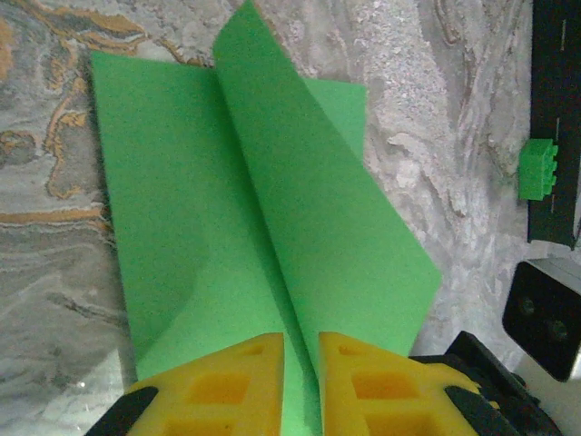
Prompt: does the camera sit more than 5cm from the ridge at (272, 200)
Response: Yep

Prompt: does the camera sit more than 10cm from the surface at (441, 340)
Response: Yep

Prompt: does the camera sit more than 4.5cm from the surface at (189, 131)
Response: Yep

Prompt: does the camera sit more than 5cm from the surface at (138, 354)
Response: Yep

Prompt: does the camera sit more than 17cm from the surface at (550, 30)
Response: Yep

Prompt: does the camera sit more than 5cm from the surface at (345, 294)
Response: Yep

